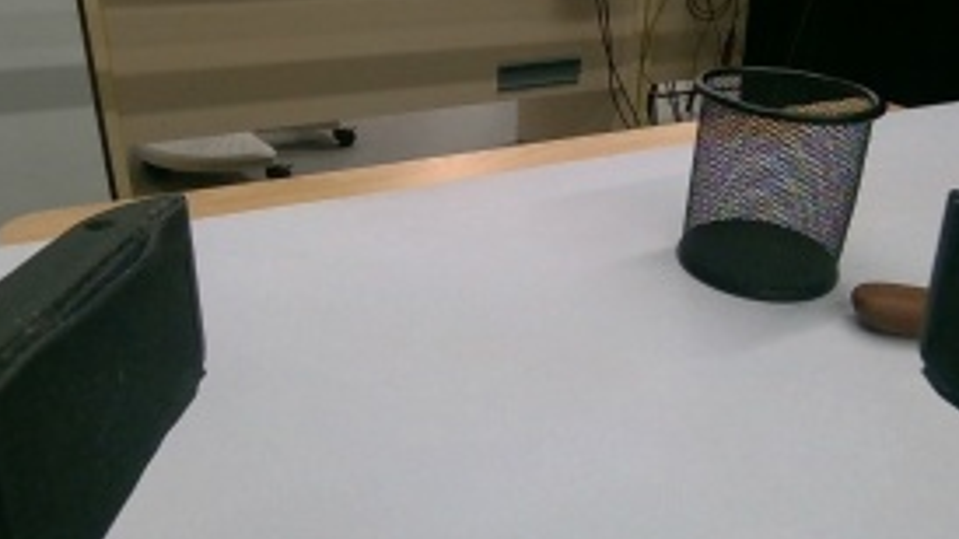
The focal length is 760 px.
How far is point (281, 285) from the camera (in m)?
0.375
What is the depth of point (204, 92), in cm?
144.9
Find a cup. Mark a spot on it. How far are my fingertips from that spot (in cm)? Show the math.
Where the fingertips would meet: pixel (547, 218), depth ≈ 11.2 cm
Cup: pixel (782, 117), depth ≈ 33.8 cm
Ahead = object depth − fingertip depth = 33.8 − 11.2 = 22.6 cm
Right of the fingertips ≈ 12.7 cm
Down from the fingertips ≈ -3.2 cm
Total distance = √(ahead² + right² + down²) = √(22.6² + 12.7² + (-3.2)²) = 26.1 cm
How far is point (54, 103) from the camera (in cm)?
130.7
